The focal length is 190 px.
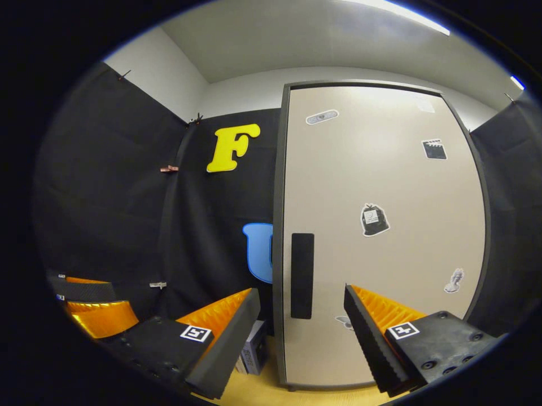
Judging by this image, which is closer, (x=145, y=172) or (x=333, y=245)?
(x=333, y=245)

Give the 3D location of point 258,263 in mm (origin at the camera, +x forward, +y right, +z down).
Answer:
(722, -57, 288)

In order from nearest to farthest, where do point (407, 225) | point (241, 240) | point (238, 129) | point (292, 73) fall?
point (407, 225)
point (241, 240)
point (238, 129)
point (292, 73)

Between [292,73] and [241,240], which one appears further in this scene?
[292,73]

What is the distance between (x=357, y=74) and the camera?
3.633ft

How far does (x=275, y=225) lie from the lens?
284 mm

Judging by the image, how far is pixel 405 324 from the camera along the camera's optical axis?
0.165ft

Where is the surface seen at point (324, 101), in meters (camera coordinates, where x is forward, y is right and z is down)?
(0.295, 0.096, -0.229)

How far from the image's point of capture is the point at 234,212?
0.825 metres

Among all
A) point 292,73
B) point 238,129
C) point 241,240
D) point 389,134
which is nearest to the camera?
point 389,134

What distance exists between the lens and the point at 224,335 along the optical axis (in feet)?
0.230

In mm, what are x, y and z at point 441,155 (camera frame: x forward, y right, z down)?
(189, 276, -94)

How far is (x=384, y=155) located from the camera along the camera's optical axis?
233 millimetres

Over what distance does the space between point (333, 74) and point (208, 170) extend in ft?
4.624

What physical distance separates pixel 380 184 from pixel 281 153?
17.5 centimetres

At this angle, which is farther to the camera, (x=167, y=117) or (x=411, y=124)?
(x=167, y=117)

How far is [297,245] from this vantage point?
0.260 metres

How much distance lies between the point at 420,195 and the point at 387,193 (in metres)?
0.056

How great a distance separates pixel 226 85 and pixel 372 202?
1.803 meters

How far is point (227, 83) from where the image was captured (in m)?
1.370

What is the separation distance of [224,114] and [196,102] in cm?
64.9

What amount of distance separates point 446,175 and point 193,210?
98.6cm

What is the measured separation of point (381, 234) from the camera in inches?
8.44
